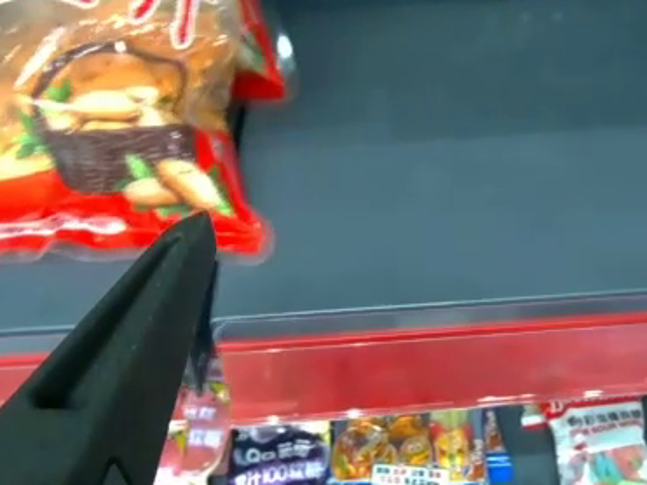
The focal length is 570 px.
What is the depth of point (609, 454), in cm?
54.8
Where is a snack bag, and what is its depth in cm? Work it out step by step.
Location: (407, 457)
Edges: (334, 453), (485, 462)
Span in pixels = sqrt((485 - 334)^2 + (462 - 453)^2) = 151 px
Real span: about 14.6 cm
Distance = focal length * real span / span in pixels = 570 * 14.6 / 151 = 55.1 cm
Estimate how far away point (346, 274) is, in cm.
24.7
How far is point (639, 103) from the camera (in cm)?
33.5
